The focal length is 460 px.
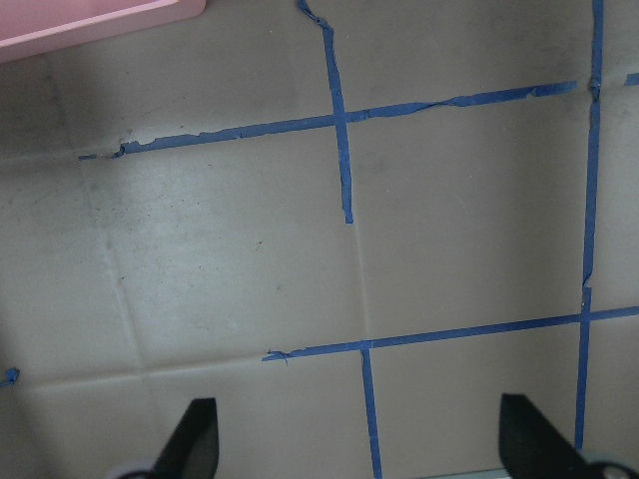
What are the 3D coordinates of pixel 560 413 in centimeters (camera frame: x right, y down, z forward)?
(27.8, 20.2, 53.8)

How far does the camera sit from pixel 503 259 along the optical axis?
0.479 metres

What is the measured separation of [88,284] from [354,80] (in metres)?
0.339

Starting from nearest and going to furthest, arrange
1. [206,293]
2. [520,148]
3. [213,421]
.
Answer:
[213,421] < [520,148] < [206,293]

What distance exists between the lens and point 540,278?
1.596ft

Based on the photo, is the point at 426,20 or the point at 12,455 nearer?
the point at 426,20

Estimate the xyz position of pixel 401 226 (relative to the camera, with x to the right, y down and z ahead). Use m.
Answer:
(0.081, -0.014, 0.467)

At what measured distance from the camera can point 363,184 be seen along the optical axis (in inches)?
17.86

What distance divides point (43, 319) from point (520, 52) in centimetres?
54.5

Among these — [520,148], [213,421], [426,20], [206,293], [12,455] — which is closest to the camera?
[213,421]

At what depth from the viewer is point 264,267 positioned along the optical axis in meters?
0.479

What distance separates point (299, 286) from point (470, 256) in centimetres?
18.0

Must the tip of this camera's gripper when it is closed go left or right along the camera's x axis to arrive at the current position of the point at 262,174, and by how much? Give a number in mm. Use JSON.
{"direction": "left", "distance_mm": 69}

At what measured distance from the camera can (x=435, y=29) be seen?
41.3 cm

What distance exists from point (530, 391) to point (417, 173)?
0.948 feet

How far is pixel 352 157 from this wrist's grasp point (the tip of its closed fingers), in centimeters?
31.7

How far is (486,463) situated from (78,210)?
0.541 m

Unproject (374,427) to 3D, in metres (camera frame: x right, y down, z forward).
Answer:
(0.062, 0.219, 0.540)

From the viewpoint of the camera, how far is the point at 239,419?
0.534m

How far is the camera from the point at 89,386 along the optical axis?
0.519 meters

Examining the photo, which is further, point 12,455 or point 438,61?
point 12,455

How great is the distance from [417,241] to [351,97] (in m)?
0.157

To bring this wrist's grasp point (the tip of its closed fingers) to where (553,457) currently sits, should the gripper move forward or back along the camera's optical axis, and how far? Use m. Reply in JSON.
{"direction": "back", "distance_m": 0.049}

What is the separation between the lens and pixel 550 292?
1.612ft

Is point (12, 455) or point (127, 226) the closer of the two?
point (127, 226)

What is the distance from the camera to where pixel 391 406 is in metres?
0.532

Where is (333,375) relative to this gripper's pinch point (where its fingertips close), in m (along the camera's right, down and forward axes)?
(0.002, 0.094, 0.358)
